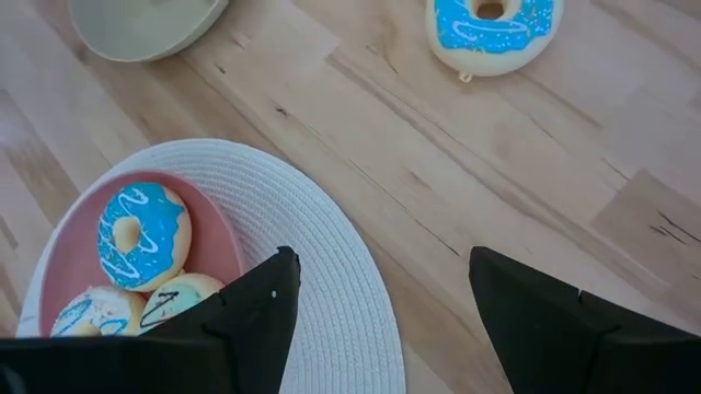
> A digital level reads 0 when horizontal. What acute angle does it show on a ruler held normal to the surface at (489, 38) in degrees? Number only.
83
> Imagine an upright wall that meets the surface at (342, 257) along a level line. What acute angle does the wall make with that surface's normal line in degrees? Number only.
0
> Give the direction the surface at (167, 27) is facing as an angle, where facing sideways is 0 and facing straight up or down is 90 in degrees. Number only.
84
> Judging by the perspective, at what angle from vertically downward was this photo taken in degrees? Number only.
19
